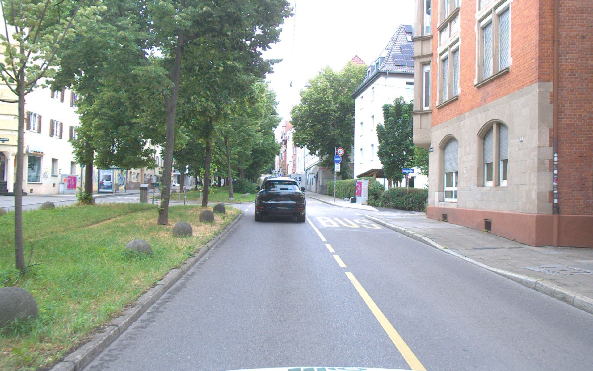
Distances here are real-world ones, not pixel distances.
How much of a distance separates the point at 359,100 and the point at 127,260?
164 feet

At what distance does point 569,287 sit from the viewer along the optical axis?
747 cm

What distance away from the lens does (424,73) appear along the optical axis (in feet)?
73.9

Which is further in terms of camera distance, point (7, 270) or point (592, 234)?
point (592, 234)

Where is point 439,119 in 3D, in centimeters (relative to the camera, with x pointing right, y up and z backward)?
(584, 253, -2115)

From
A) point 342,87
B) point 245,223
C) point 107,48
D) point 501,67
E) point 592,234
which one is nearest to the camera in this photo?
point 107,48

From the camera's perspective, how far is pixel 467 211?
694 inches

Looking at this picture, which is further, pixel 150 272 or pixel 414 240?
pixel 414 240

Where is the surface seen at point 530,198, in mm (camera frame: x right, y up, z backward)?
(6173, -398, -13442)

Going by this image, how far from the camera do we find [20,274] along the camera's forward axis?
627cm

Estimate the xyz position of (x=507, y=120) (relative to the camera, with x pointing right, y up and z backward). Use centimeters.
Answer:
(627, 181, -1517)

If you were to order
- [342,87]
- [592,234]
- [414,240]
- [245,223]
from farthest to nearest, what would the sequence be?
1. [342,87]
2. [245,223]
3. [414,240]
4. [592,234]

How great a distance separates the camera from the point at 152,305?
241 inches

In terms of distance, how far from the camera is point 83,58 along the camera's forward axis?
11.7m

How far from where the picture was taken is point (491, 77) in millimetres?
15810

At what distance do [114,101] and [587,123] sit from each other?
15.6 m

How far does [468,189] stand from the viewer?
58.6 ft

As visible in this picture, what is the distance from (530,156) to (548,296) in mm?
6824

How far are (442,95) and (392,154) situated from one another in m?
15.7

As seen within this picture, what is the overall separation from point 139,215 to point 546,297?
1247cm

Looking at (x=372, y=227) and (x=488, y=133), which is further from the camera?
(x=372, y=227)

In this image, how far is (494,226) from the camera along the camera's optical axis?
15.5 m

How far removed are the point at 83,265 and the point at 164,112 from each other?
32.3 feet
